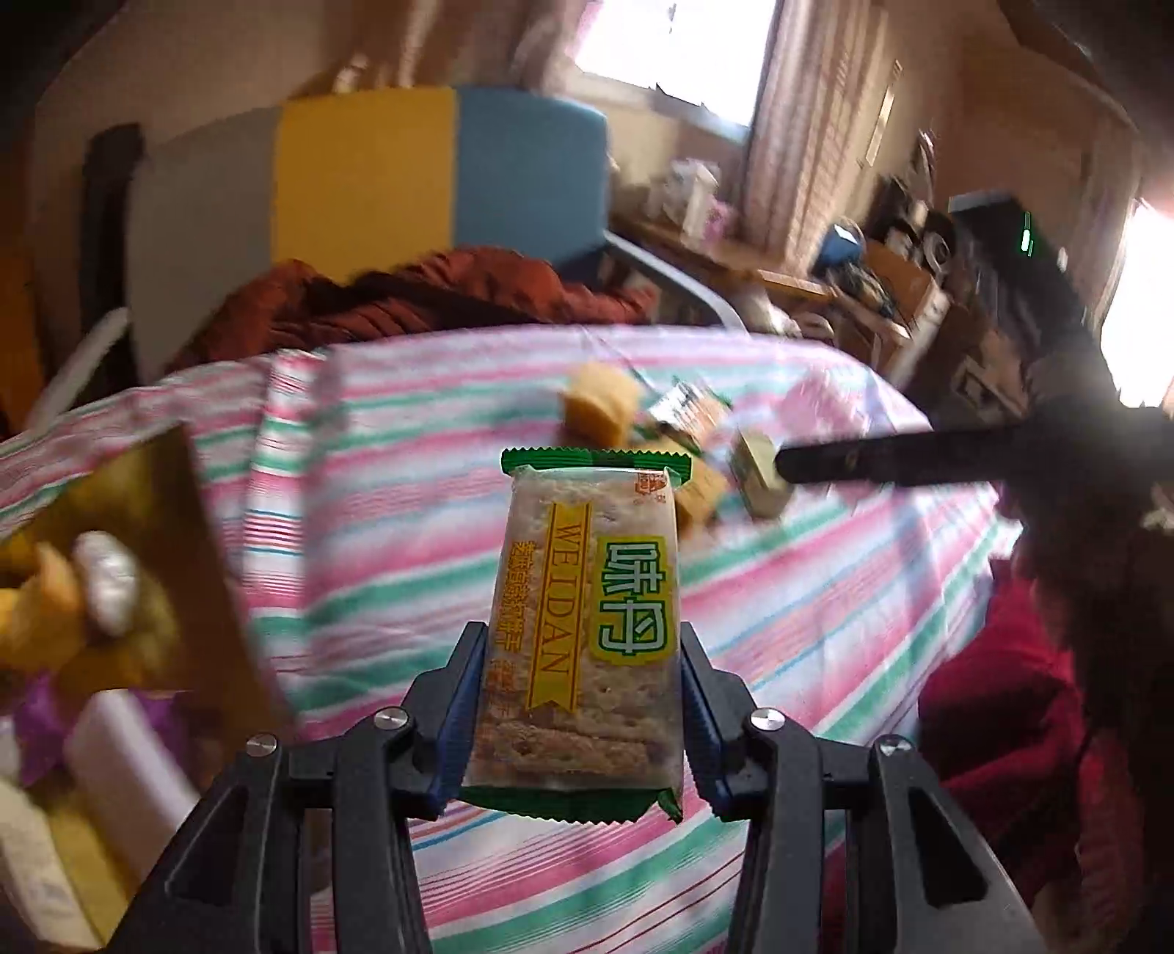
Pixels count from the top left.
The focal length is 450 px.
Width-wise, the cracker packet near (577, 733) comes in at 5 centimetres.
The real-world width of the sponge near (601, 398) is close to 6 centimetres.
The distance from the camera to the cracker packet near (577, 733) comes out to 9 centimetres.
